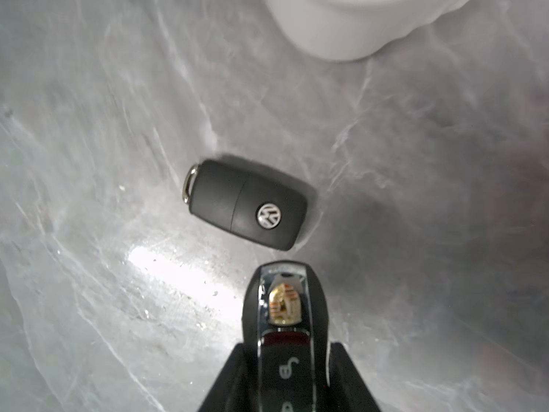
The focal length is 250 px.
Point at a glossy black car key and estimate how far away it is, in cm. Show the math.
Position in the image: (285, 304)
Edge pixels: (245, 353), (326, 351)
Size in the image = √((326 − 245)² + (353 − 351)²) = 81 px
Real size ≈ 2.6 cm
Distance = focal length × real size ÷ size in the image = 250 × 2.6 ÷ 81 = 8.0 cm
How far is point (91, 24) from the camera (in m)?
0.144
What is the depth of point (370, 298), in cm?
14.8
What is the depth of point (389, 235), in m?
0.145
